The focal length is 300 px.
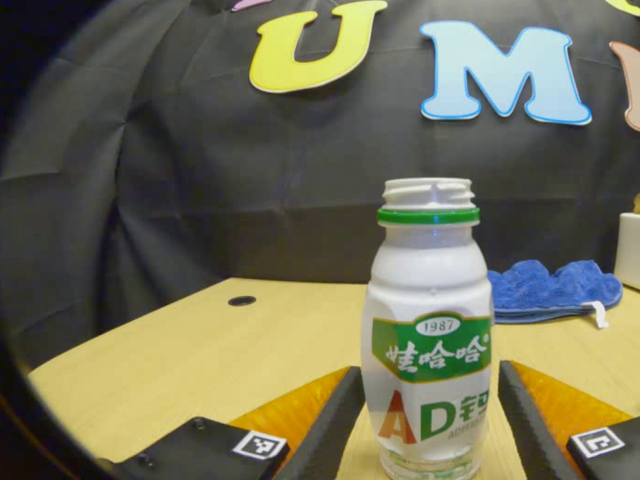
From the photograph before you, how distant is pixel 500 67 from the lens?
44.1cm

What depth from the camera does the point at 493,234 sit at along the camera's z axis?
49.0 centimetres

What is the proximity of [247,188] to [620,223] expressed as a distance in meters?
0.821

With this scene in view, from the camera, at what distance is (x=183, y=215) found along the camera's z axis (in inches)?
29.01

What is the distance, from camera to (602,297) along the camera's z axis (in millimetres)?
291

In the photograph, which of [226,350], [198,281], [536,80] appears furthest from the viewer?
[198,281]

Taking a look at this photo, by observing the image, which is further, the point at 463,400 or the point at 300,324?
the point at 300,324

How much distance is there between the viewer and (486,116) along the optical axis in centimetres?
46.9

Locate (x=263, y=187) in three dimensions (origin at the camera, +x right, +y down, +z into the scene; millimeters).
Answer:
(-131, -128, 643)

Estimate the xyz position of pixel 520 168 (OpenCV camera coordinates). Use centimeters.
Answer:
(37.4, -16.3, 45.7)

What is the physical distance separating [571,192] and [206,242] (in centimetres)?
84.2

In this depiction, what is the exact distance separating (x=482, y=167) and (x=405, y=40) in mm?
387

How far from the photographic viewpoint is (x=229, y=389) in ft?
0.902

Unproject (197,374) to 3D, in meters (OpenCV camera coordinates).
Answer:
(-0.166, 0.175, 0.307)

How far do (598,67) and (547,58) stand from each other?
6.04 inches

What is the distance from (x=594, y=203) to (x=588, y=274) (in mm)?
194

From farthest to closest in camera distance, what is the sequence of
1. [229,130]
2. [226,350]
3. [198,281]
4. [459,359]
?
[198,281] → [229,130] → [226,350] → [459,359]

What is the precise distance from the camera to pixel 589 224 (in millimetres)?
413

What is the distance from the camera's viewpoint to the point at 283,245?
642 millimetres

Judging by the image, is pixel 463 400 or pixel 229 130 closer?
pixel 463 400

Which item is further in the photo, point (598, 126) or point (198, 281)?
point (198, 281)

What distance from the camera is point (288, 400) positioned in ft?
0.377

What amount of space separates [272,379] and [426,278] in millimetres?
272
